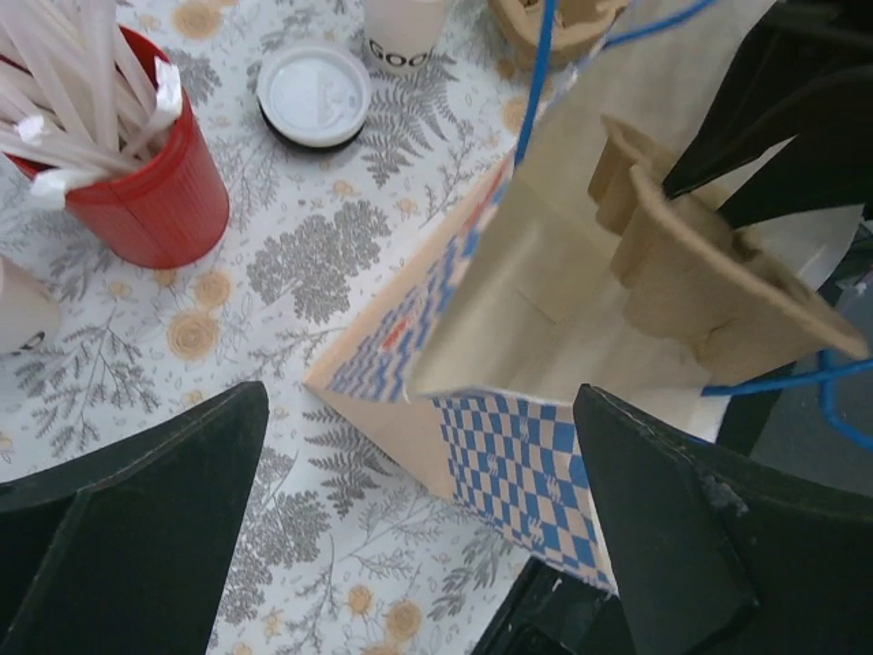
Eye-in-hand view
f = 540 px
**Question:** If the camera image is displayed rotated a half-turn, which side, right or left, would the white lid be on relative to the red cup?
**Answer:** left

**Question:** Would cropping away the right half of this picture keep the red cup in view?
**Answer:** yes

